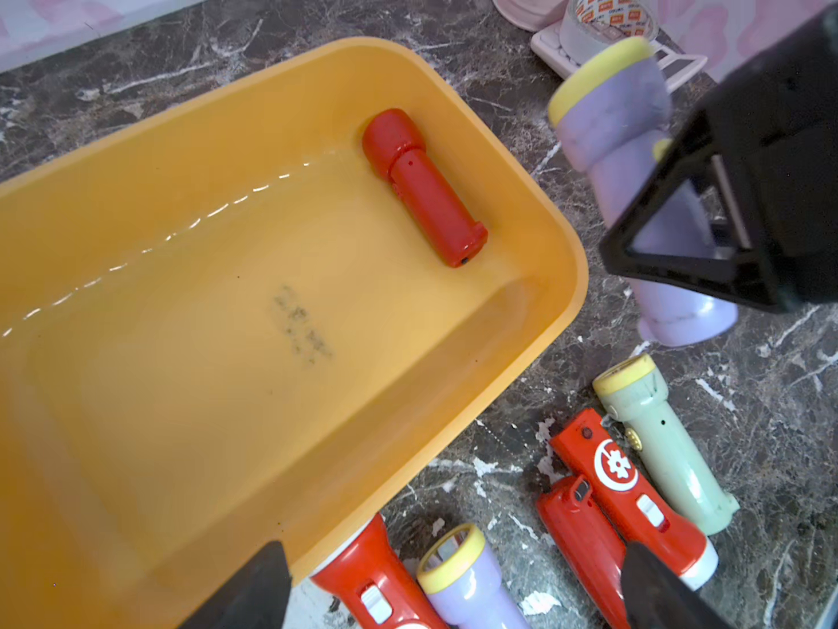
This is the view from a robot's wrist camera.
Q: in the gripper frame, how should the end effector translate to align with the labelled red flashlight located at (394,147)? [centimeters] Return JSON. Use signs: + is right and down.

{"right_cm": -4.7, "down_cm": -7.9}

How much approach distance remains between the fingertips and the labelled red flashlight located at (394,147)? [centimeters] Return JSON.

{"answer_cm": 26.6}

